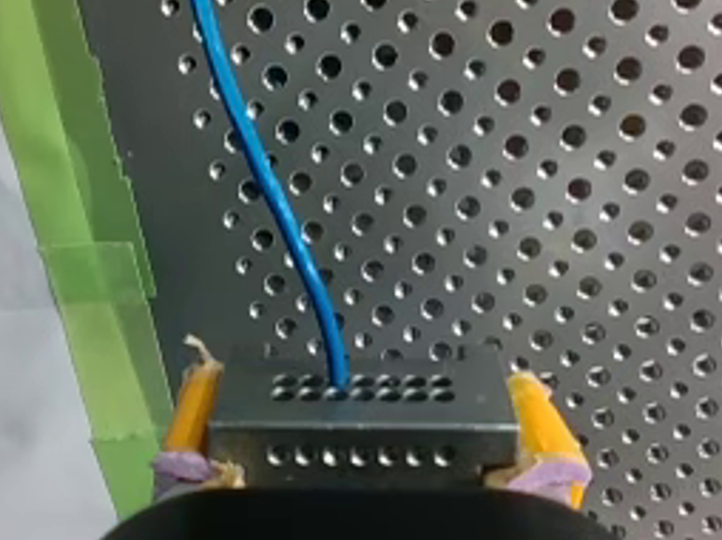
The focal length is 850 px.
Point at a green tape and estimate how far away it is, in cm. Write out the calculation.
Pixel: (41, 69)
Edges: (30, 212), (126, 185)
Size in the image = sqrt((126 - 30)^2 + (212 - 185)^2) = 100 px
True size ≈ 3.9 cm
Depth = focal length * true size / size in the image = 850 * 3.9 / 100 = 33.1 cm
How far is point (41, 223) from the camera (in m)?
0.329
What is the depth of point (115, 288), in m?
0.338
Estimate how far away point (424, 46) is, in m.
0.292
